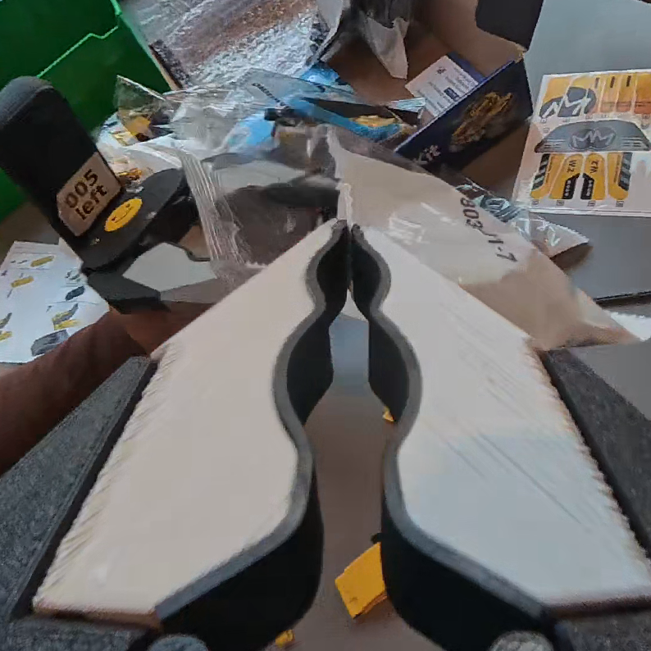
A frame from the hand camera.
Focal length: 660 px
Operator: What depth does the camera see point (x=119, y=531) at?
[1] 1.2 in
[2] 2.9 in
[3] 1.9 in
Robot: [2]
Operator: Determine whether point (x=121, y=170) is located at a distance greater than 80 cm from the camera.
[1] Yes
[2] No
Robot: [2]
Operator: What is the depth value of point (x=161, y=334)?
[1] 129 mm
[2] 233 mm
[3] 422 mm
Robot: [3]
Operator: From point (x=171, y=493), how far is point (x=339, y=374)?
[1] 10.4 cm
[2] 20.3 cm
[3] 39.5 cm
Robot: [3]
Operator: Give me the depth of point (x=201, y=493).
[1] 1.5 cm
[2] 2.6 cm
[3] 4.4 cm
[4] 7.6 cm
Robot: [4]
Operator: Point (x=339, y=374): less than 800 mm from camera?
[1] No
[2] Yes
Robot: [2]
